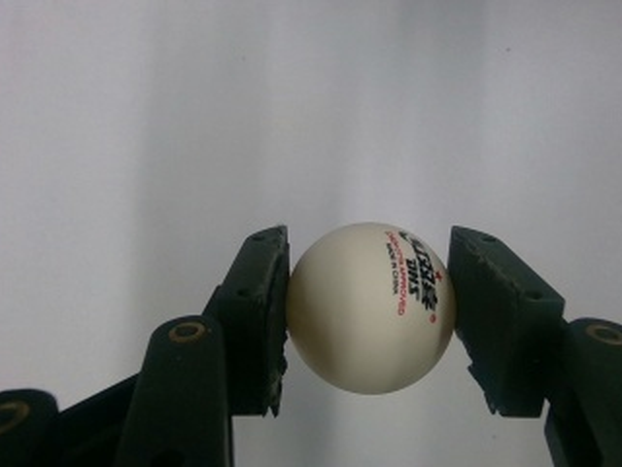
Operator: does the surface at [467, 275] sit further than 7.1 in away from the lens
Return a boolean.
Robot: false
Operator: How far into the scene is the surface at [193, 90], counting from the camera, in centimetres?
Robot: 23.6 cm
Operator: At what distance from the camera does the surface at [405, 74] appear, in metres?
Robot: 0.216 m
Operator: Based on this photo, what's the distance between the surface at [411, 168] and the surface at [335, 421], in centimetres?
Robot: 13.3 cm
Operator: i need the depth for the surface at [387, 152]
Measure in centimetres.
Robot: 21.5 cm
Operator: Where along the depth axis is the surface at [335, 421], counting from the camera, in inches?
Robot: 8.3 in
